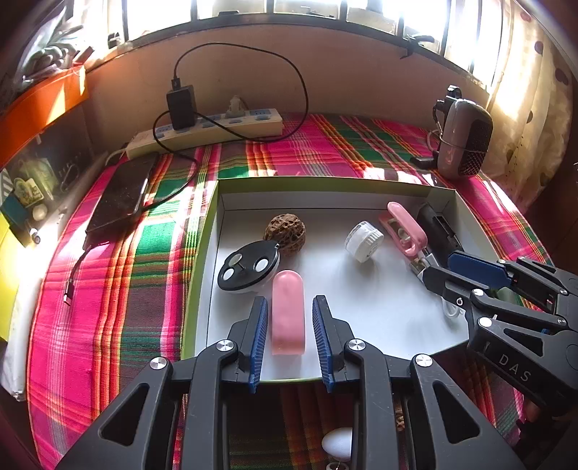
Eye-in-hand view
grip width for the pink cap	0.7 inches.
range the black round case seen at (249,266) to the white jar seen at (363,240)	3.1 inches.
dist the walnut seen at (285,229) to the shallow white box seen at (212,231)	2.1 inches.
